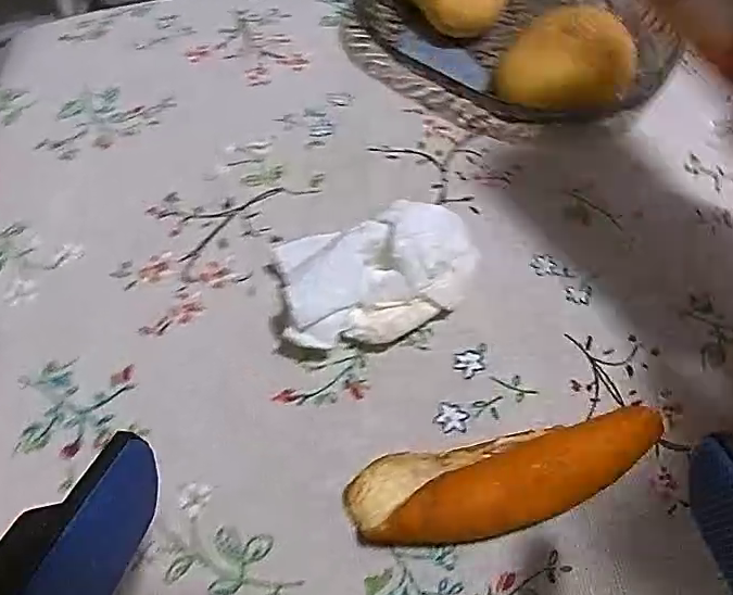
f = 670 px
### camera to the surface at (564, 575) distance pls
6 in

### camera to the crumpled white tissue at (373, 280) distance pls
7 in

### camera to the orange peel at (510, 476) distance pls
6 in

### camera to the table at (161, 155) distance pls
9 in

